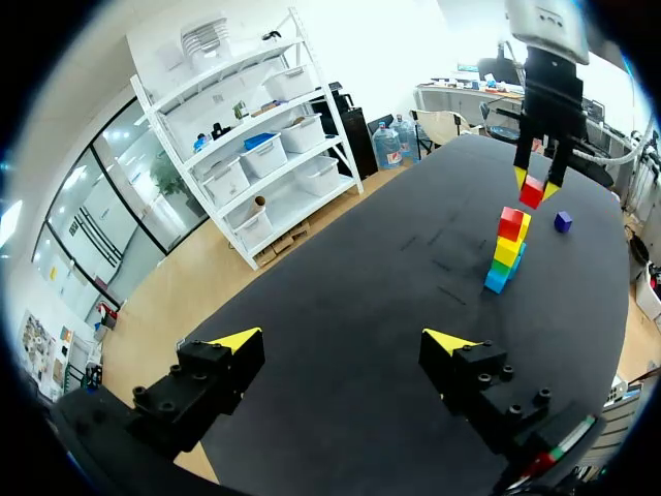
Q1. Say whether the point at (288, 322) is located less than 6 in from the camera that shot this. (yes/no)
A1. no

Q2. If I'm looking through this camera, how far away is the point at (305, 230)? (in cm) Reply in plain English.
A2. From the lens, the point at (305, 230) is about 172.5 cm away.

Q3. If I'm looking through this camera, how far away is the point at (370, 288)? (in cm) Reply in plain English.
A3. The camera sees the point at (370, 288) at a depth of 35.2 cm.

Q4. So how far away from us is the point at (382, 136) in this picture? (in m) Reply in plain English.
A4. The depth of the point at (382, 136) is 1.889 m.

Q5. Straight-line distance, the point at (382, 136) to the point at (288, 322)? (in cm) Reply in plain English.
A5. The point at (382, 136) and the point at (288, 322) are 204.4 cm apart.

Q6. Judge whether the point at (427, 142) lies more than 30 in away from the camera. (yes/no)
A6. yes

